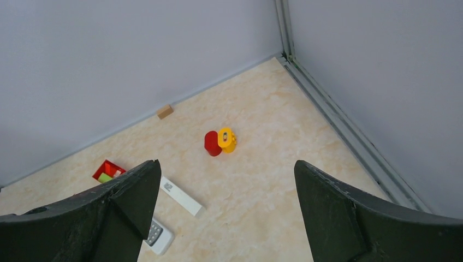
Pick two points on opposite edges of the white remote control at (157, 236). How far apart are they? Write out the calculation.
Physical size ~ 5.1 cm
Edge pixels: (150, 246), (164, 227)
Size in the image = sqrt((164 - 150)**2 + (246 - 227)**2) = 24 px
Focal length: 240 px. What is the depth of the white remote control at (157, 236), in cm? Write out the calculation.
Distance = focal length * physical size / size in the image = 240 * 5.1 / 24 = 51.0 cm
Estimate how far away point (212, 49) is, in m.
0.741
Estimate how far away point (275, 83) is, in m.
0.722
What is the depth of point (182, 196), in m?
0.567
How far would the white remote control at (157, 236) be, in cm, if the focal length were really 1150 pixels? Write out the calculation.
Distance = focal length * physical size / size in the image = 1150 * 5.1 / 24 = 244.4 cm
